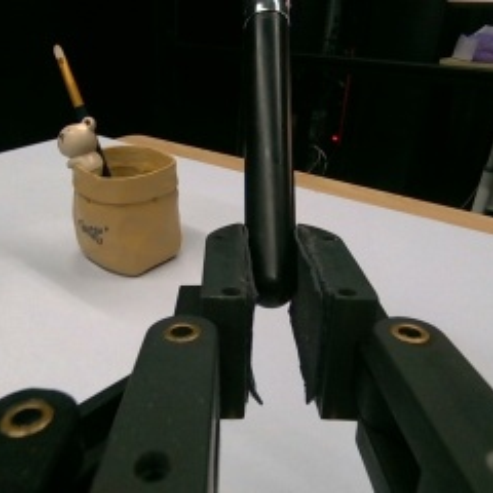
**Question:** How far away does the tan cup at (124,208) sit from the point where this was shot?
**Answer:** It's roughly 30.2 cm from the lens.

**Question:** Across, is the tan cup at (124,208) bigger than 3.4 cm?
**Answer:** Yes

